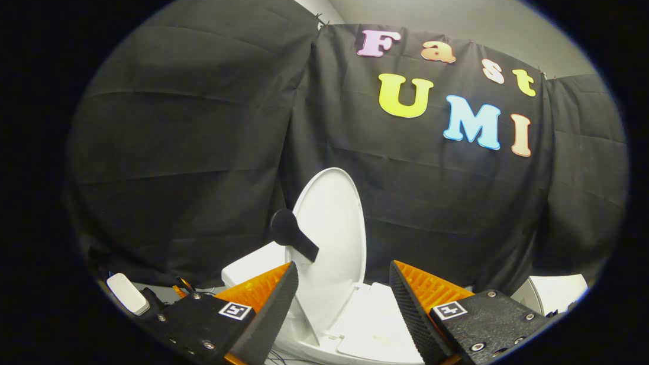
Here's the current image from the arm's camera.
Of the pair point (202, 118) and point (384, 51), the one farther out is point (384, 51).
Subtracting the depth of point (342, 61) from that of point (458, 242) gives -9 inches.
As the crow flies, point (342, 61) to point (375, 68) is 10 inches.
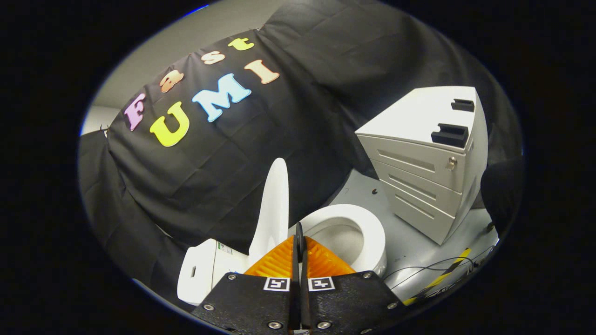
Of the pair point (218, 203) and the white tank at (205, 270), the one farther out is point (218, 203).
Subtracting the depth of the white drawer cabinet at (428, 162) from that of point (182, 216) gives 22 inches.
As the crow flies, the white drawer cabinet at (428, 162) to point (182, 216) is 52 inches.
